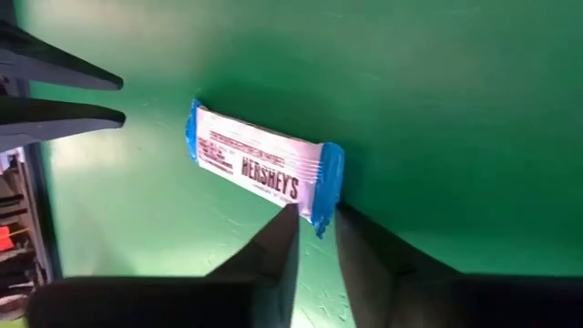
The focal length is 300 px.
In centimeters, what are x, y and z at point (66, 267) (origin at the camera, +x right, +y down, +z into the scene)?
(-36.4, 16.2, 46.9)

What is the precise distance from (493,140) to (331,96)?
48mm

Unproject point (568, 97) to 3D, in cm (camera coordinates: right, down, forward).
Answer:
(5.9, -1.5, 6.2)

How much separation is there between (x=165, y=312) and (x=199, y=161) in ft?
0.379

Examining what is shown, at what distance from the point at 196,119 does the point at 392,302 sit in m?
0.115

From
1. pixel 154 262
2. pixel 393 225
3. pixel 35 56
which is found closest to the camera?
pixel 393 225

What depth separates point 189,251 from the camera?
19.0cm

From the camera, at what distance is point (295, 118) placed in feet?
0.363

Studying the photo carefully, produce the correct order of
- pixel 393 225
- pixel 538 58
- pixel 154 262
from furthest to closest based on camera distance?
pixel 154 262 → pixel 393 225 → pixel 538 58

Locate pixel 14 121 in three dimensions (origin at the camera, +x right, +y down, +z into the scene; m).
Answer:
(-0.127, -0.020, 0.133)

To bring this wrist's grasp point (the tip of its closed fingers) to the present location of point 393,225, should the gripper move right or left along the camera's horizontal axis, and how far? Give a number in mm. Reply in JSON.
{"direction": "right", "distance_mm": 22}

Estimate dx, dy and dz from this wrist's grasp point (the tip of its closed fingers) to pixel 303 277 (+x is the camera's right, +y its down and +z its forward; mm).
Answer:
(-6, 28, 16)

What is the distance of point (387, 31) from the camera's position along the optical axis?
0.271ft

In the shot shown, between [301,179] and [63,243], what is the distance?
0.504 m

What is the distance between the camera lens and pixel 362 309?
77 millimetres

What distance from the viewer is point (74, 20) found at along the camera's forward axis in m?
0.232

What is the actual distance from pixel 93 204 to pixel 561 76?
1.200ft

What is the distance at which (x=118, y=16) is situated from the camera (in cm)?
18.3

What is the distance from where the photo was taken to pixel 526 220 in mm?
71

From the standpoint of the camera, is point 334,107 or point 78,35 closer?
point 334,107

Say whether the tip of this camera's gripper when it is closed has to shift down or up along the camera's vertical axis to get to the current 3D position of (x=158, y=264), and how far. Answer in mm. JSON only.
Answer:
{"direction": "down", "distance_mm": 57}

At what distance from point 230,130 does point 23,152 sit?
44.9cm

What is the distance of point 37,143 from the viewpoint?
1.351 ft

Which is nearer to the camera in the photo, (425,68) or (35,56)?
(425,68)

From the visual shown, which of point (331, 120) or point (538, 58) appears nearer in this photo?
point (538, 58)

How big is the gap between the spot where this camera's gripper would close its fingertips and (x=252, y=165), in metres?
0.035

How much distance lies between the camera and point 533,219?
0.070 metres
